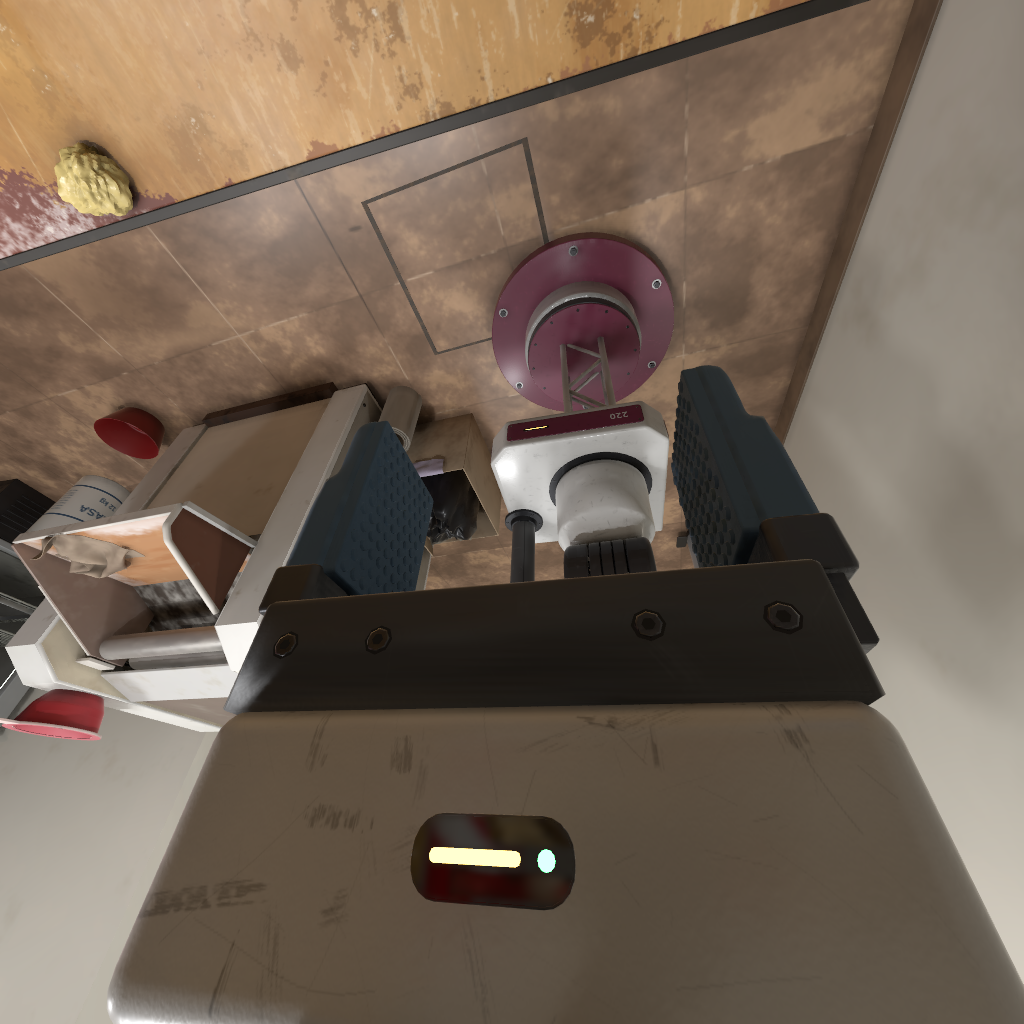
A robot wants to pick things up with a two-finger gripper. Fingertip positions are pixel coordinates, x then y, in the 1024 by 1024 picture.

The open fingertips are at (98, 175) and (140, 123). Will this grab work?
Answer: No

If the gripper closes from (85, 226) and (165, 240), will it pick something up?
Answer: No

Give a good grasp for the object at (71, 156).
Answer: [[56, 129], [136, 225]]

